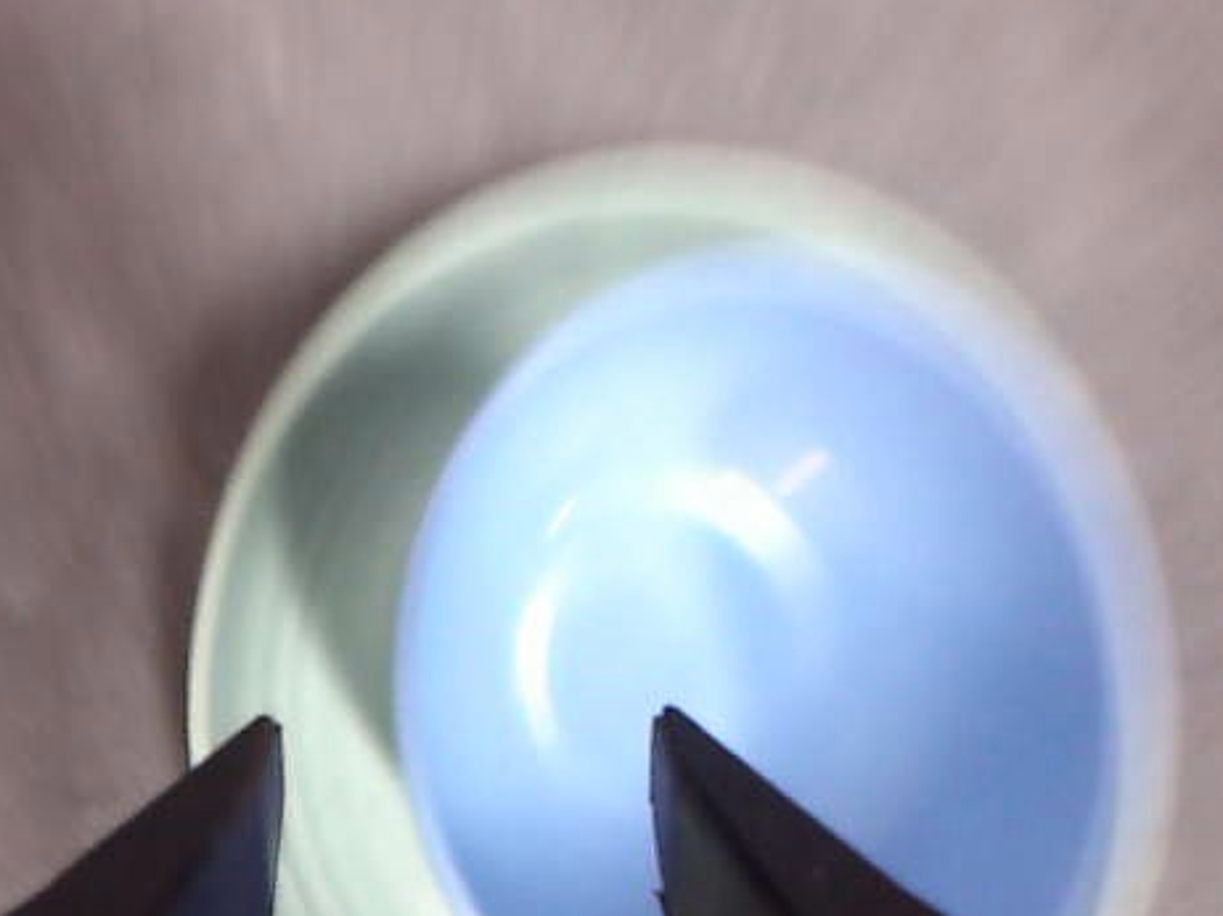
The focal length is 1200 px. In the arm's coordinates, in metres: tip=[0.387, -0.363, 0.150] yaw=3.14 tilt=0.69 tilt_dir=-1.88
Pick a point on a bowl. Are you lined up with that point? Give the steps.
Bowl: pixel (771, 620)
Going straight down, the gripper lands at: (341, 784)
Error right in the image ≈ 0.091 m
Error up in the image ≈ 0.033 m
Image right, in the arm's axes = (cos(yaw), sin(yaw)) = (cos(3.14), sin(3.14)) = (-1.000, 0.002)
Image up, in the arm's axes = (-sin(yaw), cos(yaw)) = (-0.002, -1.000)
Move = error right × image right + error up × image up = 0.091 × (-1.000, 0.002) + 0.033 × (-0.002, -1.000) = (-0.091, -0.033) m
Goal = tip + move = (0.387, -0.363) + (-0.091, -0.033) = (0.296, -0.396) m
Distance to move = √((-0.091)² + (-0.033)²) = 0.097 m
Lined up (within 0.02 m)? 0.097 ≥ 0.02, so no
